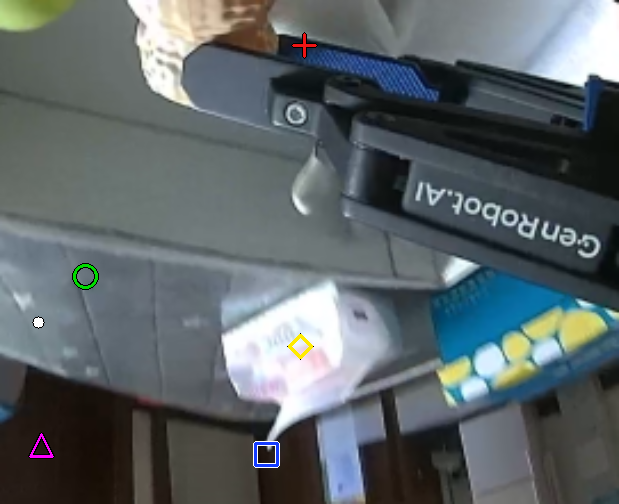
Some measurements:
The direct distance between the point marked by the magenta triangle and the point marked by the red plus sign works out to 2388 millimetres.
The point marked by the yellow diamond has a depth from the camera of 461 millimetres.
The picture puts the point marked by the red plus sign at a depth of 185 millimetres.
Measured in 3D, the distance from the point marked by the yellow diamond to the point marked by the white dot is 214 millimetres.
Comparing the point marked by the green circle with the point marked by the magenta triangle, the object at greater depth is the point marked by the magenta triangle.
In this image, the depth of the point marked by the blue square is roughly 3028 millimetres.
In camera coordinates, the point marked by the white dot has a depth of 468 millimetres.
